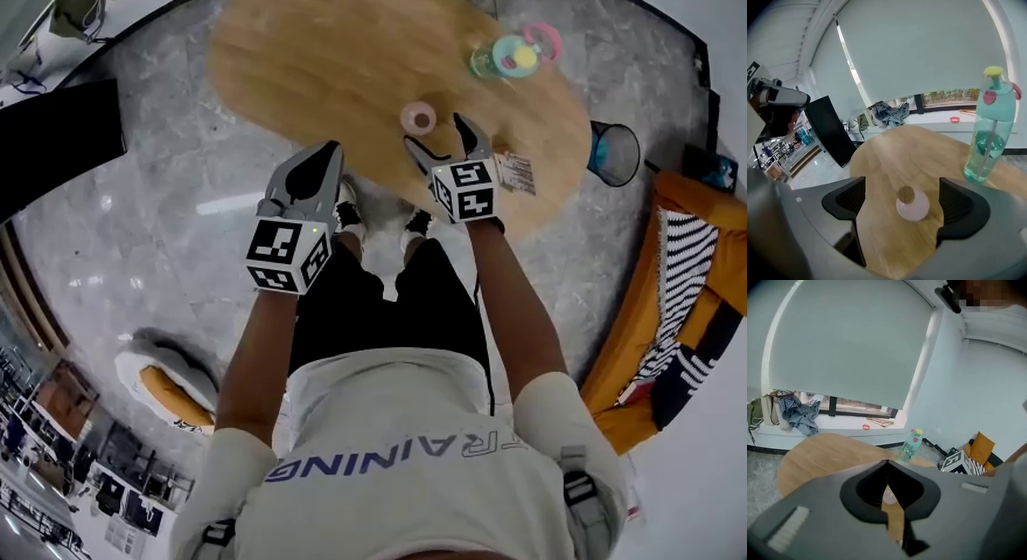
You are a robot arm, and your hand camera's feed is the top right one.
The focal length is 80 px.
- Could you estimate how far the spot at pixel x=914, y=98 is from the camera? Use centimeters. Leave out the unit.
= 95.2
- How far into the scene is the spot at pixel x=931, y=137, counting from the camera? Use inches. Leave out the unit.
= 15.1
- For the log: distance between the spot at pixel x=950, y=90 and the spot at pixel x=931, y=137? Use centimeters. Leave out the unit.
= 56.0
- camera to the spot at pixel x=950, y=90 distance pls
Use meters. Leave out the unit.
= 0.525
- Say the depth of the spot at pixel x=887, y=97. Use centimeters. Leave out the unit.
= 99.9
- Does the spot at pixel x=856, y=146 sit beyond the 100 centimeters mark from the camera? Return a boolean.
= True
